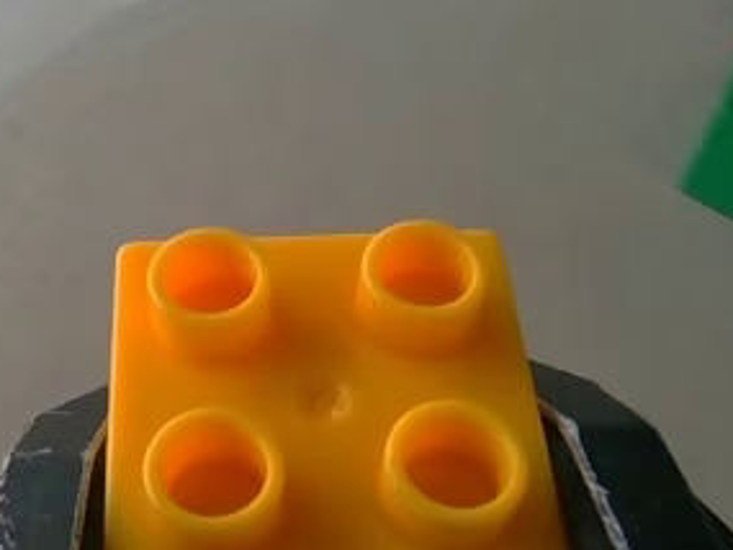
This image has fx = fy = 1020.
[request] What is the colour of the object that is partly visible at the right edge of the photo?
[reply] The object at the right edge is green.
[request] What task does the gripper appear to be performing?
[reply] Grasping a toy building block.
[request] I'd like the distance from the camera to the yellow cube seen at (325, 481). I need it in centimetres. Number only.
[reply] 7.4
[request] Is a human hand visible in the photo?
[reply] No, none is visible.
[request] Distance of the point at (651, 219) from the lens? I need it in centimetres. Number only.
[reply] 19.1
